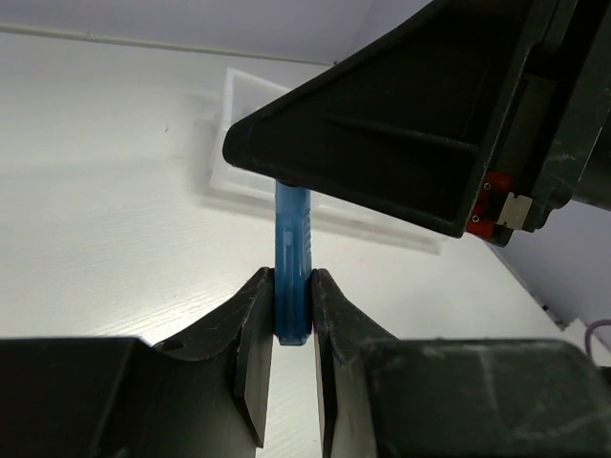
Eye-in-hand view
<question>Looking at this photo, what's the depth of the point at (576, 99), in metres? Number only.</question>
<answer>0.092</answer>
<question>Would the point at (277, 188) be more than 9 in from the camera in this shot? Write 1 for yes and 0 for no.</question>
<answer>0</answer>
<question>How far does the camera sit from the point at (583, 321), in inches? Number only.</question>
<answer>24.2</answer>
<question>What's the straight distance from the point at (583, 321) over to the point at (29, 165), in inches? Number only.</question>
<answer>31.8</answer>
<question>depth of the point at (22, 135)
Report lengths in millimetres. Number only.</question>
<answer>390</answer>
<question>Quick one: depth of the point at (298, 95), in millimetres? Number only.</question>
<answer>117</answer>
